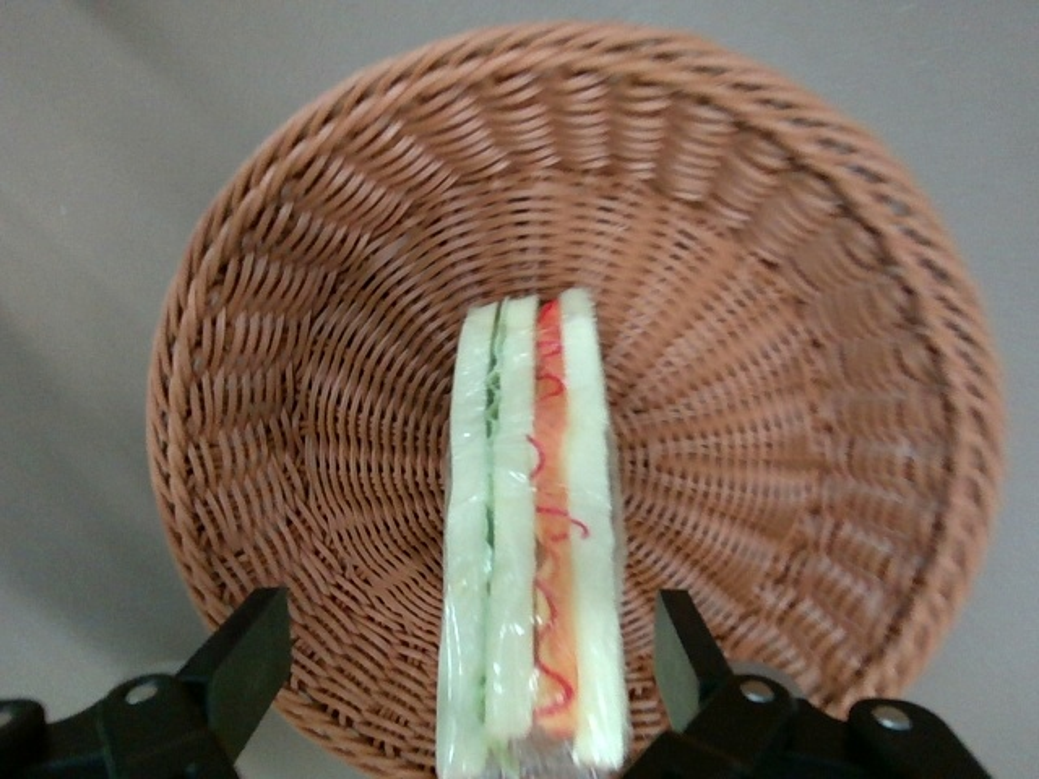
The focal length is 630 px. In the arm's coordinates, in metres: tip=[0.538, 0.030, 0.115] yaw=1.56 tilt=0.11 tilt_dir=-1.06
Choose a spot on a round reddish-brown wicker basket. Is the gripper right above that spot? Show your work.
Round reddish-brown wicker basket: pixel (806, 401)
Going straight down, the gripper lands at: (485, 571)
Error right in the picture ≈ 0.115 m
Error up in the picture ≈ 0.030 m
Picture right, in the arm's axes = (cos(yaw), sin(yaw)) = (cos(1.56), sin(1.56)) = (0.011, 1.000)
Picture up, in the arm's axes = (-sin(yaw), cos(yaw)) = (-1.000, 0.011)
Move = error right · picture right + error up · picture up = 0.115 · (0.011, 1.000) + 0.030 · (-1.000, 0.011) = (-0.029, 0.115) m
New position = tip + move = (0.538, 0.030) + (-0.029, 0.115) = (0.509, 0.145) m
Distance to move = √((-0.029)² + 0.115²) = 0.119 m
Lined up (within 0.02 m)? 0.119 ≥ 0.02, so no
